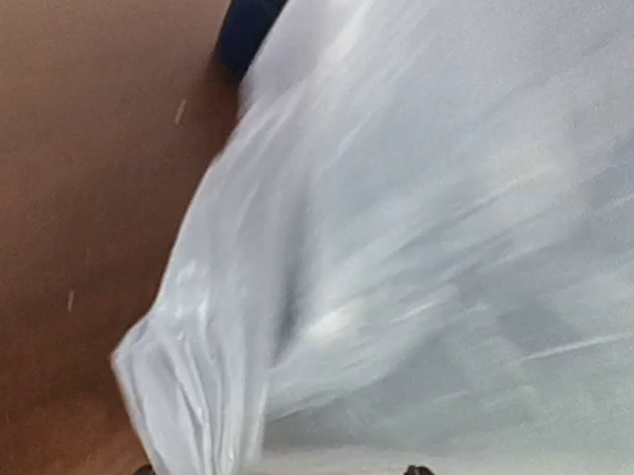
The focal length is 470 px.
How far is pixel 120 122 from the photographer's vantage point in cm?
31.8

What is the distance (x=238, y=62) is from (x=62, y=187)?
6.51 inches

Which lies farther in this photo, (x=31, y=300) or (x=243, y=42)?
(x=243, y=42)

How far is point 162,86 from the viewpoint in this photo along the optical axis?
35.7 cm

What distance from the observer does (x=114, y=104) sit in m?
0.324

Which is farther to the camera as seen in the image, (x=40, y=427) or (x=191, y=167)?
(x=191, y=167)

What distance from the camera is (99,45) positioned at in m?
0.349

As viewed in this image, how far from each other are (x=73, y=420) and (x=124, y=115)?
0.720 ft

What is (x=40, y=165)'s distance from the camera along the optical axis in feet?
0.884

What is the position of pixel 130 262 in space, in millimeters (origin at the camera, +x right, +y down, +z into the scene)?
(-112, 15, 268)

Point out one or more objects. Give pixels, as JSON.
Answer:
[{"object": "bag", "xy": [197, 416]}]

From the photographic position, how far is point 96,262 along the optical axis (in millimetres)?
257

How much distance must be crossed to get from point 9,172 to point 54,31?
0.158 metres

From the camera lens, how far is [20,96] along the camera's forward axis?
287 millimetres

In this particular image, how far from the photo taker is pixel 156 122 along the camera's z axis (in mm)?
333

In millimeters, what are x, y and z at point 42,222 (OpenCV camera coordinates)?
(-164, -10, 251)

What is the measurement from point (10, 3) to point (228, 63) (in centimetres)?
21.7

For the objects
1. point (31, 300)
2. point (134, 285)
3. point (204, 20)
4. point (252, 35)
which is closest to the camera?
point (31, 300)
